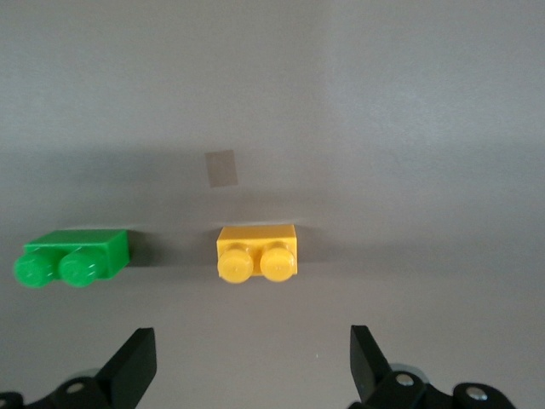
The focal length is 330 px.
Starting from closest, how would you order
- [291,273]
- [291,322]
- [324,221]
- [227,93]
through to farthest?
[291,273] < [227,93] < [324,221] < [291,322]

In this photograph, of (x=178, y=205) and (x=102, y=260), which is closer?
(x=102, y=260)

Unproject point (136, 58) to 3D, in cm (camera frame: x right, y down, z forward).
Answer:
(-11.0, -11.9, 26.1)

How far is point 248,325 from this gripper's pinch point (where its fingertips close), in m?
0.16

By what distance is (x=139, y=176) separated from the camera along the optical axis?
0.28 metres

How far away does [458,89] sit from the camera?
0.27 meters

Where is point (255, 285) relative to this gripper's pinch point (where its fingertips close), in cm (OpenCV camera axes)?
(-0.8, 0.9, 14.2)

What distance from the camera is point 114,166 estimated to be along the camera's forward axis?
0.28 meters

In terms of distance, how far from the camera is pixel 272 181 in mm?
286

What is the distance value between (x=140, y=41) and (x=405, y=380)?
0.929ft

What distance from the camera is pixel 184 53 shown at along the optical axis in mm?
261

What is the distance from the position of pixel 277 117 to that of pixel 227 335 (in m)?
0.21

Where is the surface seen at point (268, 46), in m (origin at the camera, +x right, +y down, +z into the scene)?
(-0.005, -0.129, 0.261)

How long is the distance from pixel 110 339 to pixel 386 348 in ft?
0.88

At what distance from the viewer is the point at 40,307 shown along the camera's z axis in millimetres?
304

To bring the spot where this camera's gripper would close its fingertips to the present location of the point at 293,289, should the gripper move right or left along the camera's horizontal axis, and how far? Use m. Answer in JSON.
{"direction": "right", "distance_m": 0.027}

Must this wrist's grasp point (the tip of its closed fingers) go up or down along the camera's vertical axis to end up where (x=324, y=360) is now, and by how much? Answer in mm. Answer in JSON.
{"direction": "down", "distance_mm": 88}

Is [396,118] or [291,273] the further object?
[396,118]

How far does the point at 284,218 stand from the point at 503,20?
0.24 m

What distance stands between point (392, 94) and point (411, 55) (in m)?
0.03

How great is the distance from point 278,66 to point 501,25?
0.18 m

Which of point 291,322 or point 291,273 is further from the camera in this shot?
point 291,322

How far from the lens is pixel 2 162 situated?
275mm

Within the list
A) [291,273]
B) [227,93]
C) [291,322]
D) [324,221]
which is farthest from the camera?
[291,322]

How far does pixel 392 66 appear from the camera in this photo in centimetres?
26.7

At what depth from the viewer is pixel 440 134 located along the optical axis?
0.28 meters

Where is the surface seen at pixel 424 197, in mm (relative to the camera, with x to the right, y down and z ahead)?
(133, -10, 292)
